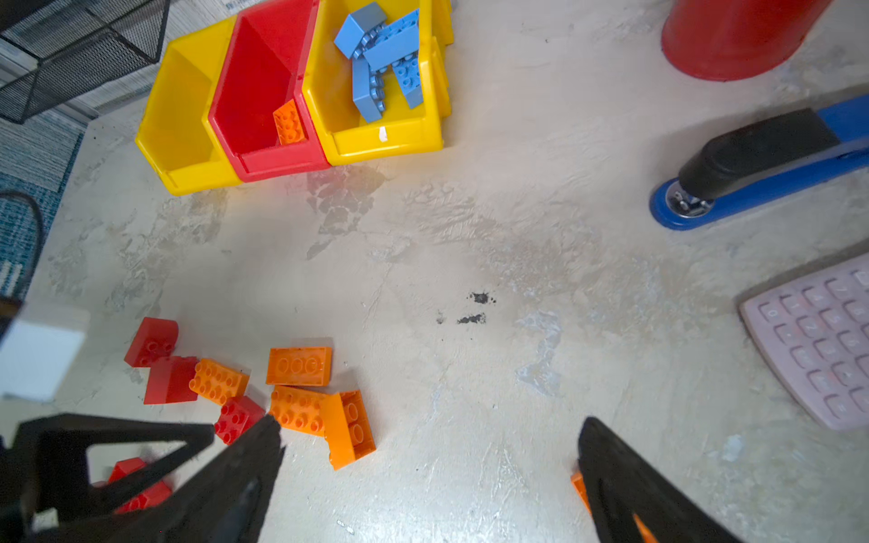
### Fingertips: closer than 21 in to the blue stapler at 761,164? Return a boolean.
true

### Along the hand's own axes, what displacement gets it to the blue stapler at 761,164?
7.2 in right / 2.4 in up / 4.3 in forward

